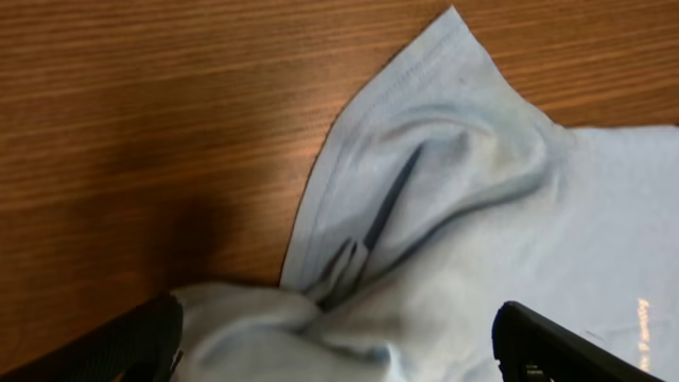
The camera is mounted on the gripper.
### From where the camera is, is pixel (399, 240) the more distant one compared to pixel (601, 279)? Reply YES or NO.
NO

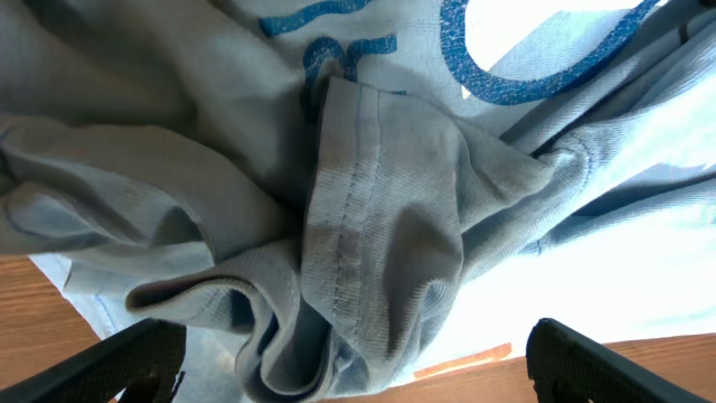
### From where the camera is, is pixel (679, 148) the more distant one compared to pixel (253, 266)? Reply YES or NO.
YES

